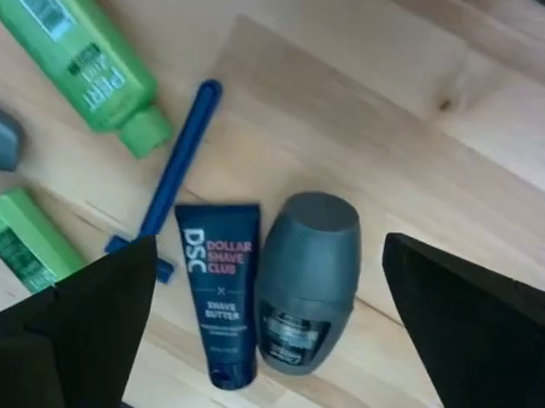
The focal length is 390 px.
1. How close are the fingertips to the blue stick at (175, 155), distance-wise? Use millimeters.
93 millimeters
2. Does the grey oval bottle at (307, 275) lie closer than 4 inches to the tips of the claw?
yes
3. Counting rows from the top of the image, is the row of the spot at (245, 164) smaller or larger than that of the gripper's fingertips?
smaller
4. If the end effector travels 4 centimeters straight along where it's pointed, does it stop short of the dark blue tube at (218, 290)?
yes
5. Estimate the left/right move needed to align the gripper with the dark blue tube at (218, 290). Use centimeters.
left by 2.3 centimeters
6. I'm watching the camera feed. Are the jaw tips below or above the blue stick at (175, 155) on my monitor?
below
